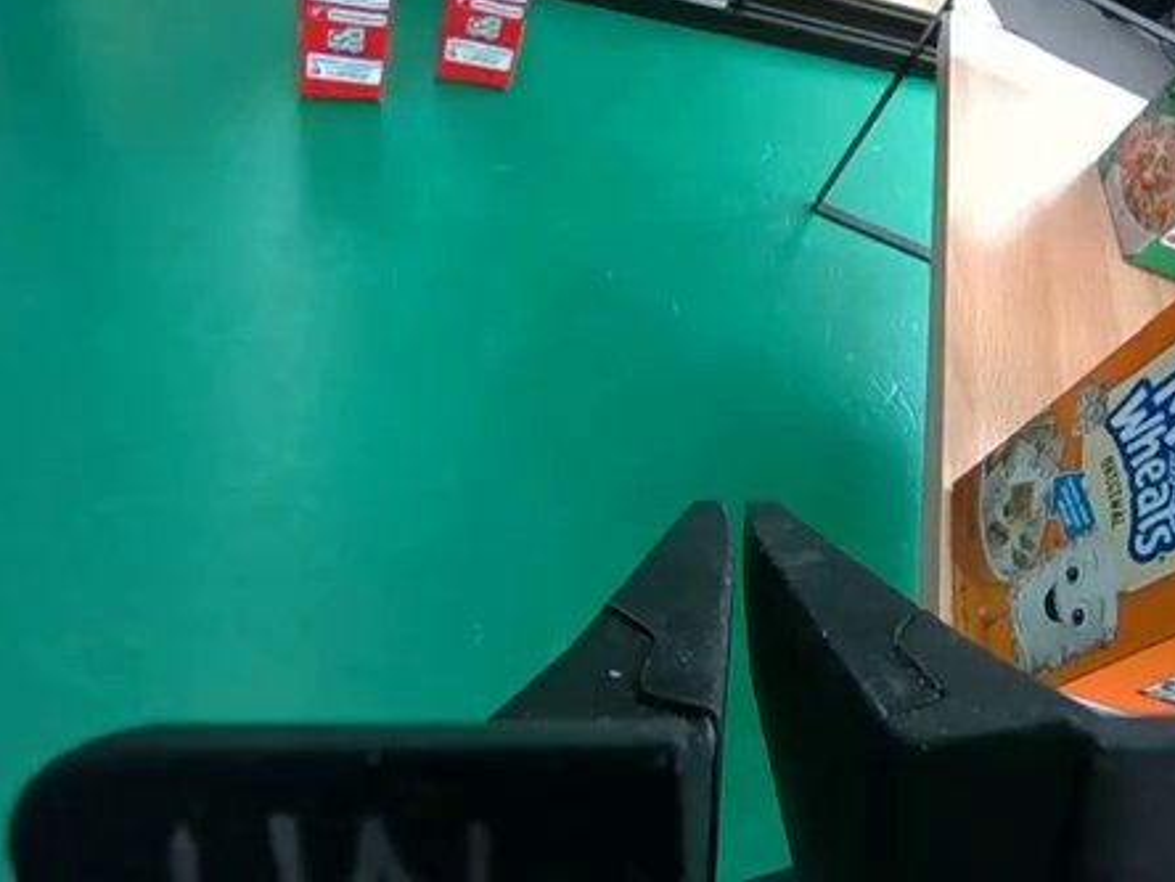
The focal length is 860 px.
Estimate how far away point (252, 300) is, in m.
0.375
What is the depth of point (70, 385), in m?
0.329
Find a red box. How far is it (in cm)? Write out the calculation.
Location: (332, 70)
Edge pixels: (300, 14), (390, 14)
Size in pixels = 390 - 300 = 90 px
Physical size ≈ 4.2 cm
Distance from the camera = focal length * physical size / size in pixels = 860 * 4.2 / 90 = 40.1 cm
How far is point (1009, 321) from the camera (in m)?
0.305
